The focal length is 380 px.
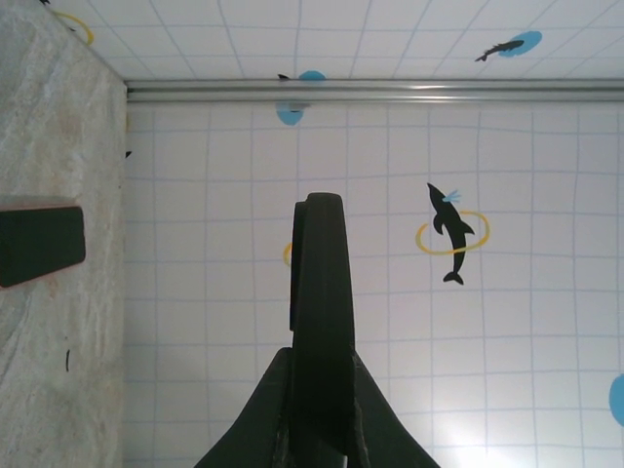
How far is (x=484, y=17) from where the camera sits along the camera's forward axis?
49.0 centimetres

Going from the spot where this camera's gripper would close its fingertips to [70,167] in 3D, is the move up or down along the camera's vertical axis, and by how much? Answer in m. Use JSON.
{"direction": "up", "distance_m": 0.117}

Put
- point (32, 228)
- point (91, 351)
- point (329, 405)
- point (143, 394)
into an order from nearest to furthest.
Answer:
point (329, 405)
point (32, 228)
point (91, 351)
point (143, 394)

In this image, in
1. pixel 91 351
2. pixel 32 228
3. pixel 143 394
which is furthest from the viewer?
pixel 143 394

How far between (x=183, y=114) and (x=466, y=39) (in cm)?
47.7

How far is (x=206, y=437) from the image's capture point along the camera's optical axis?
66.8 centimetres

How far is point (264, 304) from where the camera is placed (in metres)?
0.681

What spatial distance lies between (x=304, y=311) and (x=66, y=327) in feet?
1.578

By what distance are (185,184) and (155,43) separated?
0.231m

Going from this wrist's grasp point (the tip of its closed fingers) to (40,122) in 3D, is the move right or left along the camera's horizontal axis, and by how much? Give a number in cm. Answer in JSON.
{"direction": "left", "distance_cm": 29.4}

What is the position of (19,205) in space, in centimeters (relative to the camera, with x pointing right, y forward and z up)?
(-29.1, 37.8, 3.1)

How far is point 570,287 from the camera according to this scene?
697 mm

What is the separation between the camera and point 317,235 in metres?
0.094

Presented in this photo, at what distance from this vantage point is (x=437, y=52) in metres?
0.576

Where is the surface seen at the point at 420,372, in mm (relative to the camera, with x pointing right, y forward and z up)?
(198, 687, -247)

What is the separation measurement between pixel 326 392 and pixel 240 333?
0.633 m

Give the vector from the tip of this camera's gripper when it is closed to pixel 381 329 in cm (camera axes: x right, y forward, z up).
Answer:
(12.6, 59.1, -13.4)

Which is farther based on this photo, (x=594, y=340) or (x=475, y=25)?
(x=594, y=340)

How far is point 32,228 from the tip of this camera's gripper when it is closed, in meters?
0.401

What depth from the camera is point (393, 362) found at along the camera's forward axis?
0.686m

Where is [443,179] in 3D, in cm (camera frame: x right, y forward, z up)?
(24.0, 69.3, 10.2)

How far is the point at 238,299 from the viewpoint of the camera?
2.228 ft

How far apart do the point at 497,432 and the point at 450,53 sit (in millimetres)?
659

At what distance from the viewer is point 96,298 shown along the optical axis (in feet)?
1.702

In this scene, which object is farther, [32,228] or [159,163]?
[159,163]

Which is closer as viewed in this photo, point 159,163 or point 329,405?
point 329,405

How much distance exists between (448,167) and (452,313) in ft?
0.871
